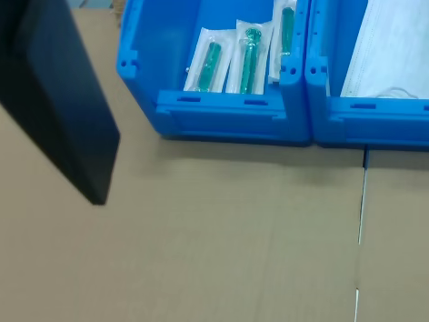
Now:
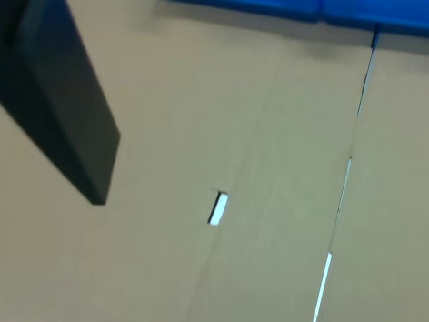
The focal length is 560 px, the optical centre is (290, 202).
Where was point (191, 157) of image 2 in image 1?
[207, 305]
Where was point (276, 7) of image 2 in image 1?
[270, 139]
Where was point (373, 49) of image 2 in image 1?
[365, 169]
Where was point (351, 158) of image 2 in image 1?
[358, 287]
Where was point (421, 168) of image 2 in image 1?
[426, 291]
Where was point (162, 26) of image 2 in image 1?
[165, 169]
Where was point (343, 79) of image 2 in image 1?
[340, 203]
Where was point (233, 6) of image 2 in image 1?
[229, 141]
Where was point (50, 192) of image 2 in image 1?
out of view
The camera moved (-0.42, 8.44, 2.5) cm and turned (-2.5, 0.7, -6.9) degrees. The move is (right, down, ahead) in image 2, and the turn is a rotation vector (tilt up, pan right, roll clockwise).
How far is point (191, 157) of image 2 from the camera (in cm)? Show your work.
Match in image 1: (207, 305)
Lens distortion: small
Without the rotation = (207, 305) rotated by (2.5, -0.7, 6.9) degrees = (190, 269)
Shift in y = 269 - 157 = 112 px
Pixels from centre = 269 - 202 = 67 px
Depth = (focal length × move down - pixels from centre × move ahead) / shift = (560 × 8.44 - 67 × 2.5) / 112 = (4726.4 - 167.5) / 112 = 4558.9 / 112 = 40.7 cm
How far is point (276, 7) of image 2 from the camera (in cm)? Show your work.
Match in image 1: (270, 139)
Lens distortion: small
Without the rotation = (270, 139) rotated by (2.5, -0.7, 6.9) degrees = (272, 112)
Shift in y = 112 - 7 = 105 px
Pixels from centre = 112 - 202 = -90 px
Depth = (focal length × move down - pixels from centre × move ahead) / shift = (560 × 8.44 - (-90) × 2.5) / 105 = (4726.4 - (-225)) / 105 = 4951.4 / 105 = 47.2 cm
